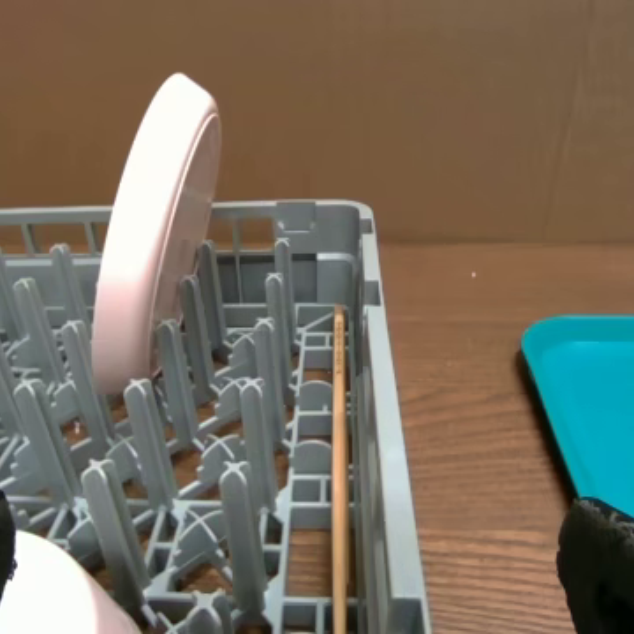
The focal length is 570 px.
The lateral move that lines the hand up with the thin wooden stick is 3 centimeters to the right.
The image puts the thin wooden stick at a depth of 42 centimeters.
